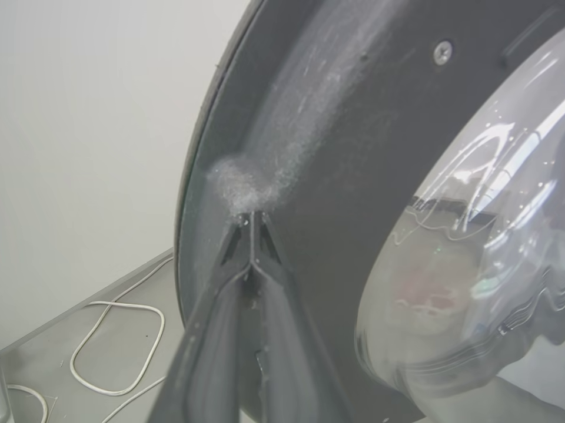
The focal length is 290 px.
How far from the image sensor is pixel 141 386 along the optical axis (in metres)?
0.609

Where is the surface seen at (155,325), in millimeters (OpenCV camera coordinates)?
(-335, 302, 739)

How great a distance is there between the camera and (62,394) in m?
0.591

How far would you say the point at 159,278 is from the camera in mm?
878

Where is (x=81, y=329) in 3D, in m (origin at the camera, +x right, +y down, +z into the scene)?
(-0.540, 0.319, 0.732)

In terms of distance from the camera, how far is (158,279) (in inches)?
34.43

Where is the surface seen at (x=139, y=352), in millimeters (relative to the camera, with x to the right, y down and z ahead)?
(-346, 344, 677)

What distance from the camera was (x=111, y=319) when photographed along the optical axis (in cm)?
75.8

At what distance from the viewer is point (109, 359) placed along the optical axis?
66.2 cm

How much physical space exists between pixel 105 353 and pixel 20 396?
187mm

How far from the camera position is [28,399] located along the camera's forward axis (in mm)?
578

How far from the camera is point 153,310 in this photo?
2.557 ft

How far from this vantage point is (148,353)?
2.214 ft
